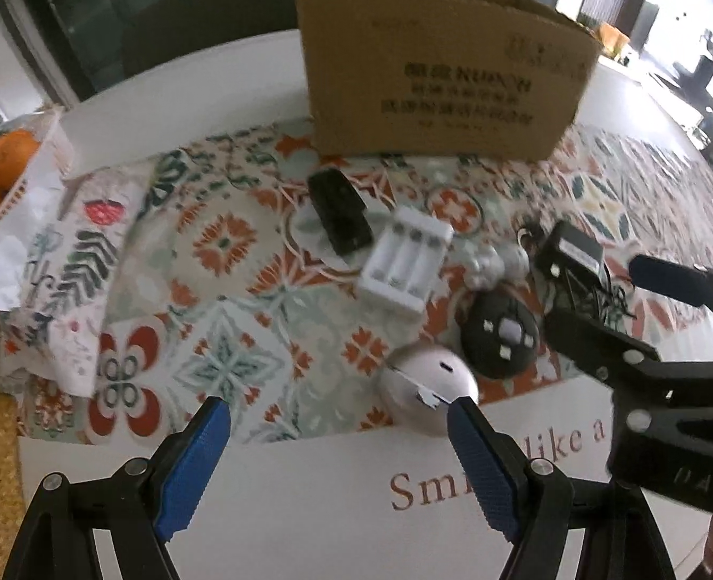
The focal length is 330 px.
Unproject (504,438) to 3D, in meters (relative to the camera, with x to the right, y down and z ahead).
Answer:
(0.045, 0.043, 0.083)

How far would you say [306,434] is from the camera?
18.7cm

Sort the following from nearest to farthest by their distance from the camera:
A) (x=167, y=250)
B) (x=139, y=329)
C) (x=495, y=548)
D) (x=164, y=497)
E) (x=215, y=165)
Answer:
1. (x=164, y=497)
2. (x=495, y=548)
3. (x=139, y=329)
4. (x=167, y=250)
5. (x=215, y=165)

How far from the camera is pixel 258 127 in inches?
11.86

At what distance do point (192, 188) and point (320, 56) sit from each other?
16.9cm

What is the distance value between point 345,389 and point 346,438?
31 mm

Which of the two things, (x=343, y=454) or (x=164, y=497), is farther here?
(x=343, y=454)

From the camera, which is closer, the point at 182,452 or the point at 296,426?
the point at 182,452

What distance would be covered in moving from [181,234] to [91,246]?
8.0 centimetres

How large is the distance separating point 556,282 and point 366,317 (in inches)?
5.81

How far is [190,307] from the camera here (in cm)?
22.0

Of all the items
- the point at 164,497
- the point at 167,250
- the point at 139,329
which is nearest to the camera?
the point at 164,497

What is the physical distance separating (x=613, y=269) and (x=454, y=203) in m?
0.17

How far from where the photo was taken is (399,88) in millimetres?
205

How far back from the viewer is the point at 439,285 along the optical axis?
0.749 ft

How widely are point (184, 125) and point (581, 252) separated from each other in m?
0.42

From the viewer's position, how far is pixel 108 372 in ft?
0.65

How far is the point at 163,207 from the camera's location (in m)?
0.26

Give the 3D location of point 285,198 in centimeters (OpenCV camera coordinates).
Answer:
(-5.7, -7.6, 25.9)

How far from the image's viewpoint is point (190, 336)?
21.1 centimetres

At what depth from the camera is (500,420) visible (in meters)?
0.19

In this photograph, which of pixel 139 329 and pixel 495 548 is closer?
pixel 495 548

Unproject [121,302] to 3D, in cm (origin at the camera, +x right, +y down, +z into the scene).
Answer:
(-19.6, 0.7, 22.2)
